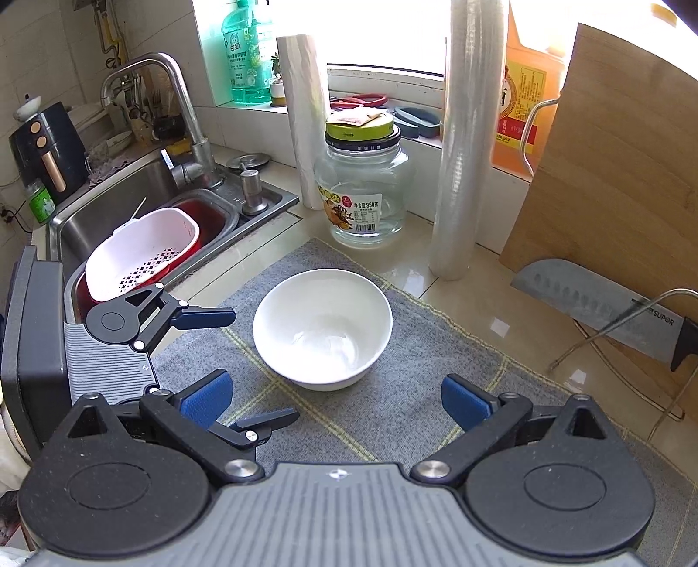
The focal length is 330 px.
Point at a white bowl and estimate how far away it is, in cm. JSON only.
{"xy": [323, 326], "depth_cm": 30.5}
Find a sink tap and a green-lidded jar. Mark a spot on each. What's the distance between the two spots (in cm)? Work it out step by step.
Sink tap: pixel (204, 170), depth ≈ 52.7 cm
Green-lidded jar: pixel (364, 178), depth ≈ 32.1 cm
Difference across the image ≈ 29.3 cm
Depth difference = 52.7 − 32.1 = 20.6 cm
Distance = √(difference across the image² + depth difference²) = √(29.3² + 20.6²) = 35.8 cm
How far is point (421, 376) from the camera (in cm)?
26.8
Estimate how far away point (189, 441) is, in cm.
6.4
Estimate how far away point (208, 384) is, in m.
0.11
